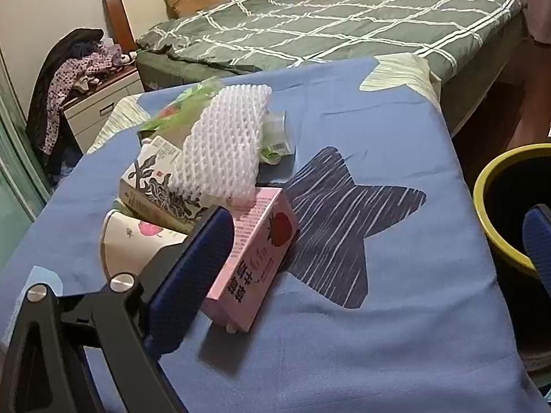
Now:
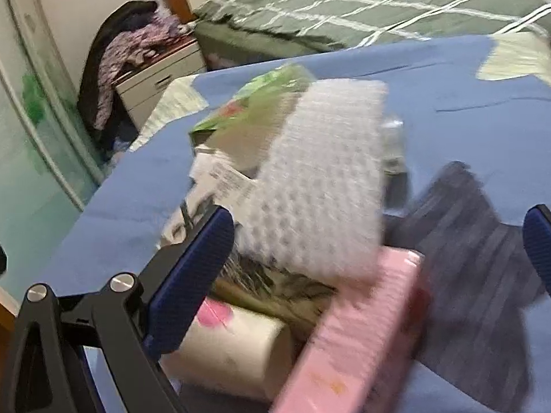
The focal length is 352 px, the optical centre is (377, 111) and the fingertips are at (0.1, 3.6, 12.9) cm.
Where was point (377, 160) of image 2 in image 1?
[258, 133]
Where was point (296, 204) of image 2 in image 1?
[205, 158]
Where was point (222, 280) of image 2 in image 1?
[157, 207]
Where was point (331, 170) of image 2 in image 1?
[228, 139]
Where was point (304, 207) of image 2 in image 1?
[210, 159]
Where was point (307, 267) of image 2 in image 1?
[209, 193]
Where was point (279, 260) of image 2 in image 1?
[193, 191]
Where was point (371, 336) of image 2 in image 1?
[245, 235]
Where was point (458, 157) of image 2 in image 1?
[331, 144]
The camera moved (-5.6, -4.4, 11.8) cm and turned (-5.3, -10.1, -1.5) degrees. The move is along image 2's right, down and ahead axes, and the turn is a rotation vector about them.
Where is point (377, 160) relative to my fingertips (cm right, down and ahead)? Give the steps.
In image 1: (258, 133)
Lens distortion: small
With the camera's turn undone = (258, 133) rotated by (5.3, 10.1, 1.5) degrees = (324, 98)
Disparity in y = 98 - 160 = -62 px
Pixels from centre = 98 - 111 = -13 px
Depth = (focal length × move down - pixels from centre × move ahead) / disparity = (352 × (-4.4) - (-13) × 11.8) / (-62) = (-1548.8 - (-153.4)) / (-62) = -1395.4 / (-62) = 22.5 cm
Right of the camera = (x - centre x) × depth / focal length = (377 - 377) × 22.5 / 352 = 0.0 cm
Down from the camera = (y - centre y) × depth / focal length = (160 - 111) × 22.5 / 352 = 3.1 cm
From the fingertips = (right, down, depth) - fingertips = (0.0, 3.1, 22.5) - (0.1, 3.6, 12.9) = (-0.1, -0.5, 9.6) cm
Would the fingertips close on that exact spot? no
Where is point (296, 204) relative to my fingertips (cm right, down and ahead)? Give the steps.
In image 1: (205, 158)
Lens distortion: large, but it mostly cancels out here
With the camera's turn undone = (205, 158) rotated by (5.3, 10.1, 1.5) degrees = (277, 120)
Disparity in y = 120 - 204 = -84 px
Pixels from centre = 120 - 111 = 9 px
Depth = (focal length × move down - pixels from centre × move ahead) / disparity = (352 × (-4.4) - 9 × 11.8) / (-84) = (-1548.8 - 106.2) / (-84) = -1655 / (-84) = 19.7 cm
Right of the camera ≈ -4.7 cm
Down from the camera ≈ 5.5 cm
From the fingertips = (right, down, depth) - fingertips = (-4.7, 5.5, 19.7) - (0.1, 3.6, 12.9) = (-4.8, 1.9, 6.8) cm
Would the fingertips close on that exact spot? no
